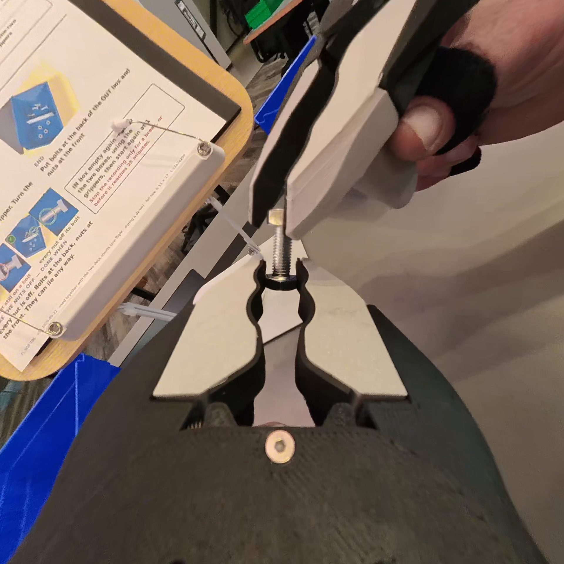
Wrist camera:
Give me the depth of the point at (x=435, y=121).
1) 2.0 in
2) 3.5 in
2
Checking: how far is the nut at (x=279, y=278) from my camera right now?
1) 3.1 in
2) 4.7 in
2
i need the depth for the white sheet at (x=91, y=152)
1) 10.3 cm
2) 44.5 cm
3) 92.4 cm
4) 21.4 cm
4
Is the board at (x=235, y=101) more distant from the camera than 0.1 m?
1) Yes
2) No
1
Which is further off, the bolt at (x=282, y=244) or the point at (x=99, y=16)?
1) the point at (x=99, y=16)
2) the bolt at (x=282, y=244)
1
